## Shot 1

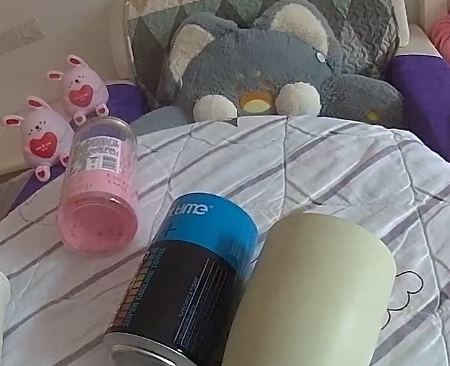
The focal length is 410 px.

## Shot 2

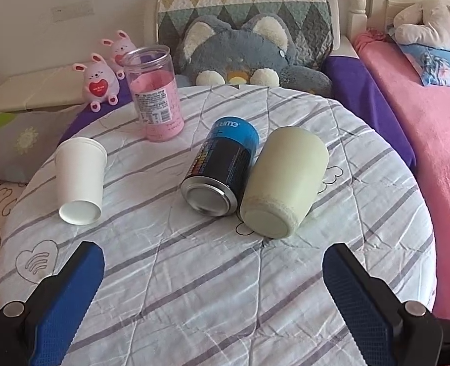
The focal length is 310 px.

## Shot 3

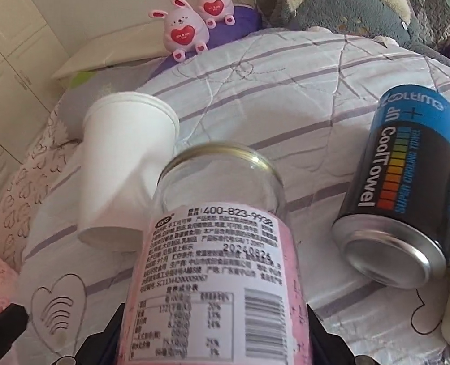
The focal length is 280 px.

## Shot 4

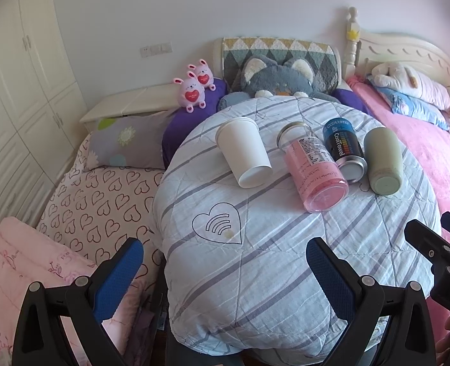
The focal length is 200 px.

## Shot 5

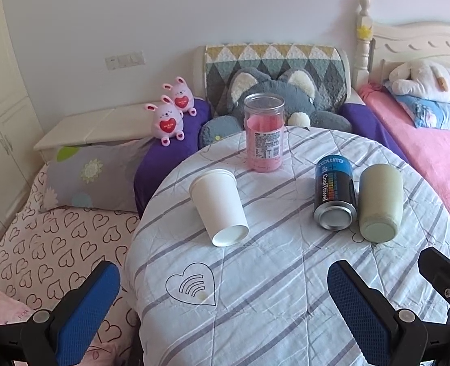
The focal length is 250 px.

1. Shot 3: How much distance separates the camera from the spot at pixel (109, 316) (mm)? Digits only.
153
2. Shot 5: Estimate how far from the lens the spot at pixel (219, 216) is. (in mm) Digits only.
326
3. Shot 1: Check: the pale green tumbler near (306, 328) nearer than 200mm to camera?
yes
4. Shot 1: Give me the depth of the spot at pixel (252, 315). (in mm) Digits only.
188
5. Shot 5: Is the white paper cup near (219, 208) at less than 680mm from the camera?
yes
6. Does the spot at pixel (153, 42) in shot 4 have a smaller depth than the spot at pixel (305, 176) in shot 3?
no
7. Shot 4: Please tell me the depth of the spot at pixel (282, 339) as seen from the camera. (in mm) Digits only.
158
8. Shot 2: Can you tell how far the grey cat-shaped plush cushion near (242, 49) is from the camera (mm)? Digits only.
942
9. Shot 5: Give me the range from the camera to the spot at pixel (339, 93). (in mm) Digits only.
1042
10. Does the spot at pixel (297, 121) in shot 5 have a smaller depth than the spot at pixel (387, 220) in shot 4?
no
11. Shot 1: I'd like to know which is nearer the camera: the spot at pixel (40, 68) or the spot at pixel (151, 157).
spot at pixel (151, 157)
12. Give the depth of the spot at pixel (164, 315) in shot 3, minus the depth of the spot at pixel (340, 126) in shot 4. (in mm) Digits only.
-224
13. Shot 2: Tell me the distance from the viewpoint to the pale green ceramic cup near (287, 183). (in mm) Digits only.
292
